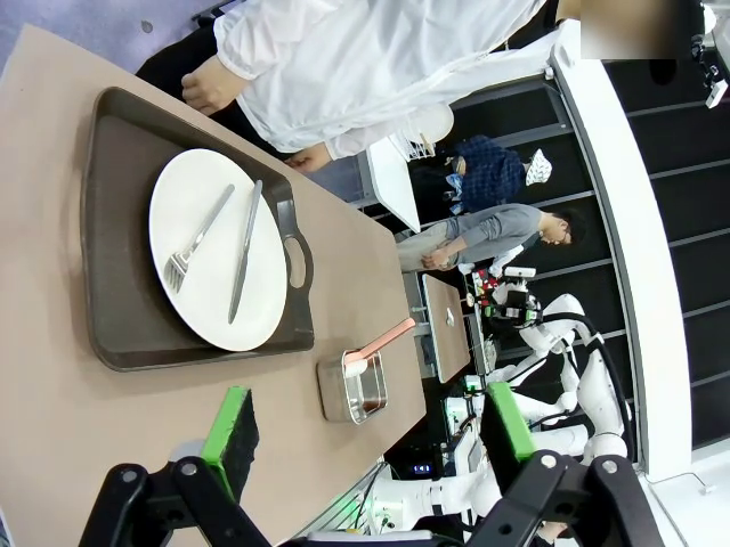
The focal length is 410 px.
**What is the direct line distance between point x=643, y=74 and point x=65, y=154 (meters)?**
Around 5.58 meters.

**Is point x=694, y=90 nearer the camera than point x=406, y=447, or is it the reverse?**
That's point x=406, y=447.

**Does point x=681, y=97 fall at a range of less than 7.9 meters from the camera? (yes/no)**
yes

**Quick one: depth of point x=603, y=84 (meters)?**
4.01 meters from the camera.

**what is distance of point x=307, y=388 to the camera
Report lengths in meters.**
That's 0.63 meters.

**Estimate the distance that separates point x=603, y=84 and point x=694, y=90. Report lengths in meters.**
approx 1.24 meters

